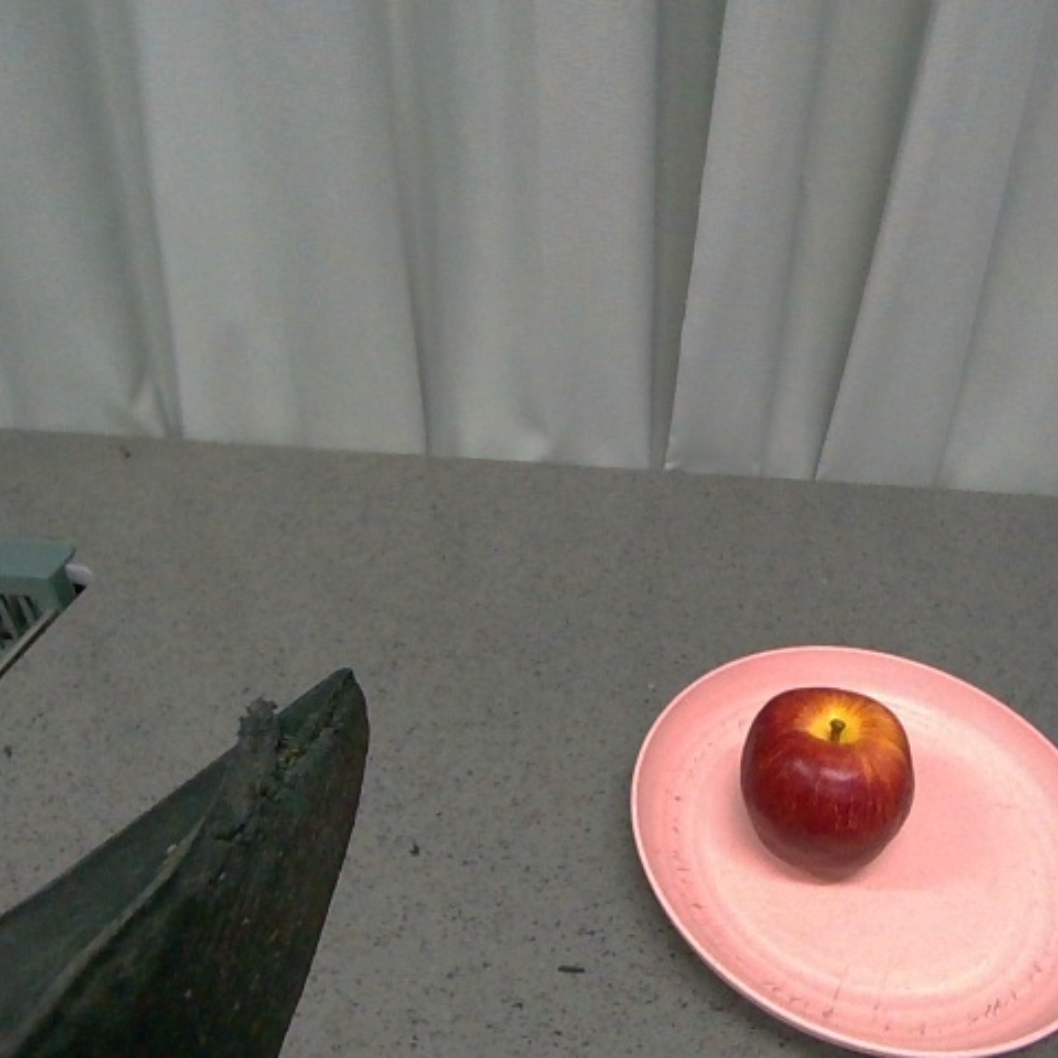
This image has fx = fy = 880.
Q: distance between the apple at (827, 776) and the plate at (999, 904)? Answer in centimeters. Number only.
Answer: 11.0
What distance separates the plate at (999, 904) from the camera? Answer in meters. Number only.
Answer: 0.398
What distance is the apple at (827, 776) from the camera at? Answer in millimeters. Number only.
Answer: 372
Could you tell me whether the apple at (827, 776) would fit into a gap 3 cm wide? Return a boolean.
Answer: False
